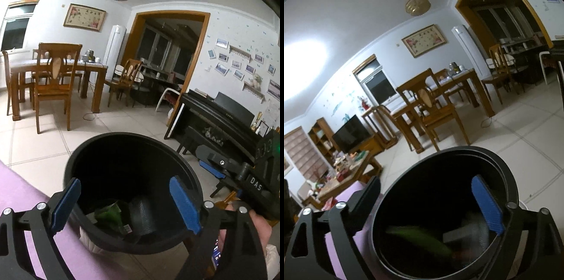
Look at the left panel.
Input: camera to the black round trash bin at [184, 170] distance pls
Give it in centimetres.
Output: 31
Input: At what distance from the camera does the black piano at [220, 120] appear (centimetres)?
Output: 132
Input: the depth at the spot at pixel [133, 105] (centimetres)?
Output: 279
Input: What is the true 3D distance from the black round trash bin at [184, 170] to the black piano at [220, 120] (centimetres)?
Output: 133
Input: Which lies at the greater depth: the spot at pixel [66, 42] or the spot at pixel [213, 121]?
Output: spot at pixel [66, 42]
Input: Work out how far the spot at pixel [216, 119] is from the camera's viewpoint. Give it in centimetres.
Output: 135
